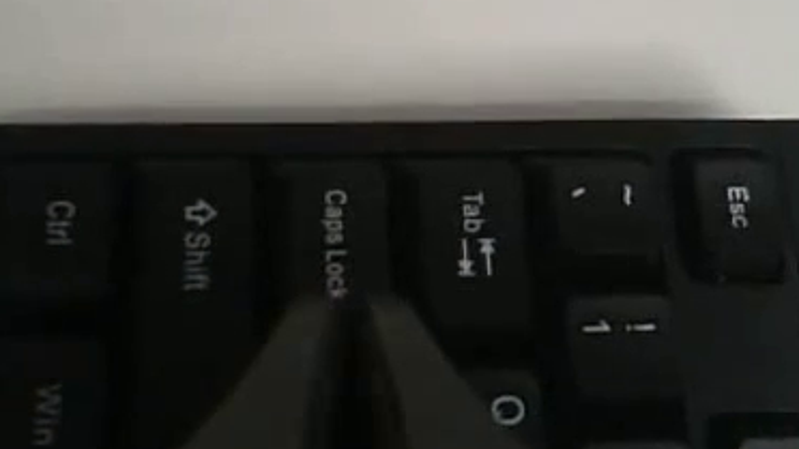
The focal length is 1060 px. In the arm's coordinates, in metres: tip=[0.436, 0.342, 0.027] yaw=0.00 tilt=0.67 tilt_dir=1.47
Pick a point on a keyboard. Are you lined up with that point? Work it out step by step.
Keyboard: at (78, 235)
Spot straight below the gripper: (321, 433)
Offset right in the image ≈ -0.035 m
Offset up in the image ≈ 0.024 m
Image right, in the arm's axes = (cos(yaw), sin(yaw)) = (cos(0.00), sin(0.00)) = (1.000, 0.000)
Image up, in the arm's axes = (-sin(yaw), cos(yaw)) = (0.000, 1.000)
Move = offset right × image right + offset up × image up = -0.035 × (1.000, 0.000) + 0.024 × (0.000, 1.000) = (-0.035, 0.024) m
Target = tip + move = (0.436, 0.342) + (-0.035, 0.024) = (0.401, 0.366) m
Length of the move = √((-0.035)² + 0.024²) = 0.042 m
Lined up (within 0.02 m)? 0.042 ≥ 0.02, so no
